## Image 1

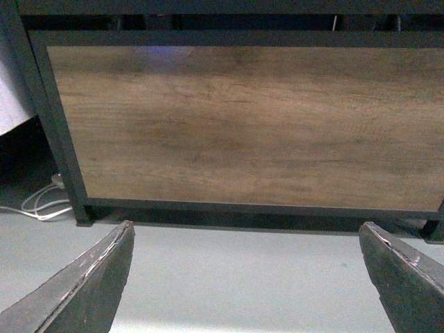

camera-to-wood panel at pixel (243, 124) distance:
58.8 cm.
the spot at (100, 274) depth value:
7.6 cm.
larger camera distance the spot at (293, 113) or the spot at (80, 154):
The spot at (80, 154).
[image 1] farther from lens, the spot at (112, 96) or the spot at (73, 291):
The spot at (112, 96).
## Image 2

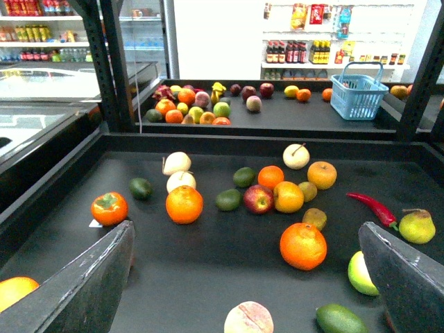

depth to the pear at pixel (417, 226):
65.9 cm.
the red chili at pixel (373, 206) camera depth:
77.4 cm.
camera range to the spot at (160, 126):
115.9 cm.
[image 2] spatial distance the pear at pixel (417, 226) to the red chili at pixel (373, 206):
12.7 cm.
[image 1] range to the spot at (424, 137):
58.4 cm.
